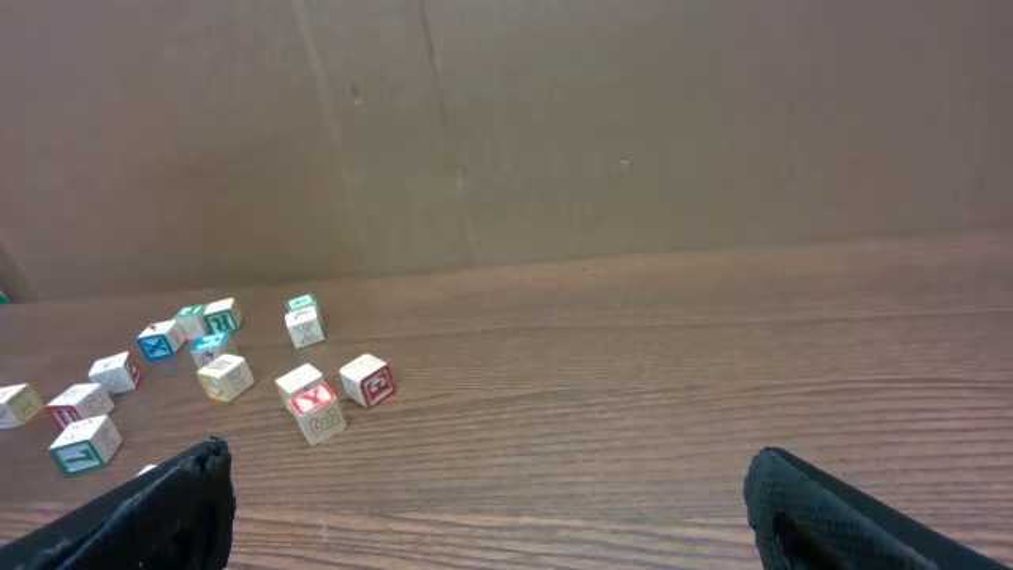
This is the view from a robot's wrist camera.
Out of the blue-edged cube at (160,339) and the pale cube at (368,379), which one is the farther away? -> I think the blue-edged cube.
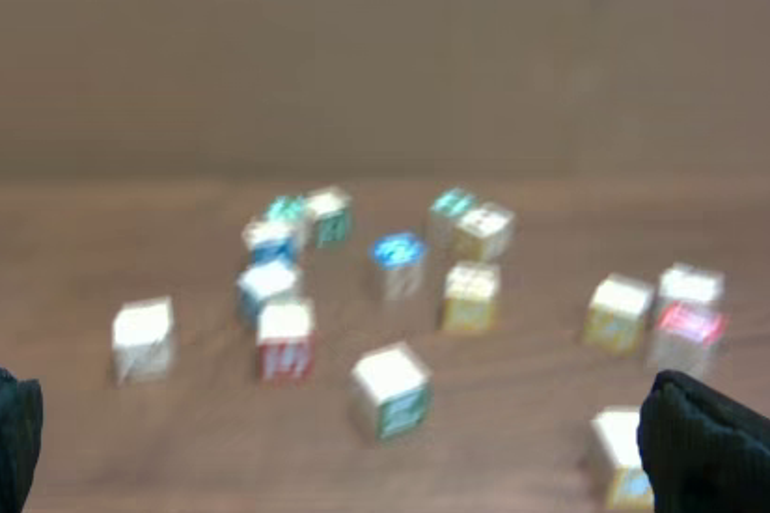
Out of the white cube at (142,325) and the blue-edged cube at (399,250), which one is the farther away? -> I think the blue-edged cube.
